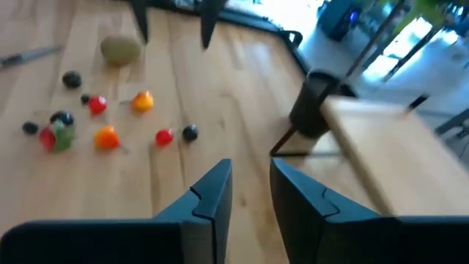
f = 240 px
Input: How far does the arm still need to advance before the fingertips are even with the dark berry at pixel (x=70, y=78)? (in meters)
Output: 0.262 meters
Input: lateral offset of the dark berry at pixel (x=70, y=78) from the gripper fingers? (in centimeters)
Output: left by 25.3 centimeters
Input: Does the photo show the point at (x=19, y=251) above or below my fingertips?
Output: below
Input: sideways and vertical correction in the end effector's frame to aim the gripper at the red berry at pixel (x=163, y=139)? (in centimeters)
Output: left by 11.1 centimeters, then down by 7.9 centimeters
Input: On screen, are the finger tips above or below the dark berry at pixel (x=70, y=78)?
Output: below
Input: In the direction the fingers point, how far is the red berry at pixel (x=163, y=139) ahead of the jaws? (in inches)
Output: 8.8 inches
